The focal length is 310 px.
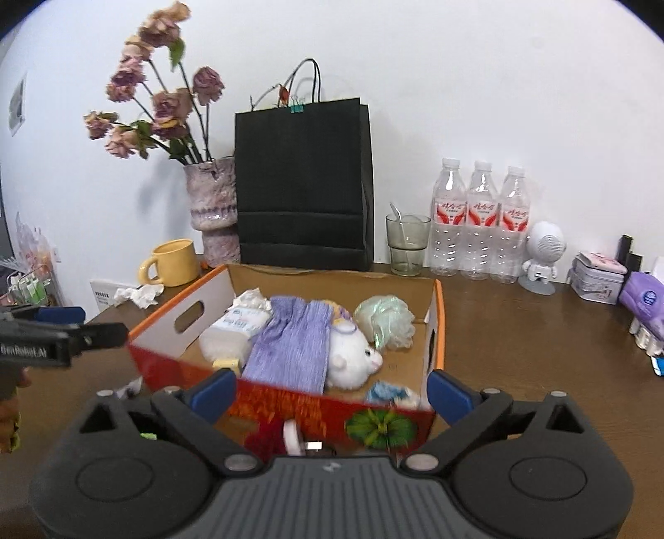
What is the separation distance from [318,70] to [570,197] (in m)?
0.553

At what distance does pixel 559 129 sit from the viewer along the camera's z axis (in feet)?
1.336

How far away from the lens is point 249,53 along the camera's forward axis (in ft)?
1.660

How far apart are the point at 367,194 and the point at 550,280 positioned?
1.320 feet

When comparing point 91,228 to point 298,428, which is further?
point 91,228

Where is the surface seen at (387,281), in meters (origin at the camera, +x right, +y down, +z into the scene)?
(0.073, -0.023, 0.410)

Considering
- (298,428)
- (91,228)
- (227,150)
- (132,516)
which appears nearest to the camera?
(132,516)

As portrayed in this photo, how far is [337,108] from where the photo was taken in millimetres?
434

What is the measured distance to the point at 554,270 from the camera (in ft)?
1.618

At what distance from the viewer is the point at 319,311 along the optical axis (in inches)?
12.97

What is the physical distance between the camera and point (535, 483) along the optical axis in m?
0.042

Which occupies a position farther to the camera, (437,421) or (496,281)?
(496,281)

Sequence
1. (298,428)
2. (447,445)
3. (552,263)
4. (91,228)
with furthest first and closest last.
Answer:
(91,228), (552,263), (298,428), (447,445)

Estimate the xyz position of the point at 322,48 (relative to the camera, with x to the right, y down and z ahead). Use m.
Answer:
(-0.022, -0.505, 0.470)

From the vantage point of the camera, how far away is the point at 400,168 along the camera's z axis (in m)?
0.556

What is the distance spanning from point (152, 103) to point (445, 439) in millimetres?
619

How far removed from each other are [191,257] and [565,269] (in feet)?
2.628

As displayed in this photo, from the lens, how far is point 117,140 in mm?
427

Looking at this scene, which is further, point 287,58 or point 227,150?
point 227,150

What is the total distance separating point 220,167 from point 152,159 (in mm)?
358

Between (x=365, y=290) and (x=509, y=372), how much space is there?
223mm

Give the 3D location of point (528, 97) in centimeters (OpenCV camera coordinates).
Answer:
(36.7, -38.0, 40.1)

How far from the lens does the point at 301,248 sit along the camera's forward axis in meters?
0.565
